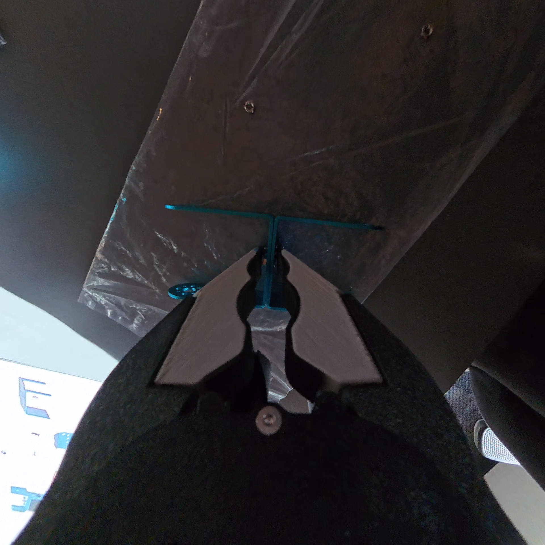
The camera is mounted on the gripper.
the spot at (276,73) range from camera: 5.0 inches.
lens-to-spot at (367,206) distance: 5.7 inches.
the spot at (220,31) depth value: 4.8 inches.
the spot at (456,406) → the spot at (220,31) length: 60.3 inches.
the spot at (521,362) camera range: 6.4 inches.
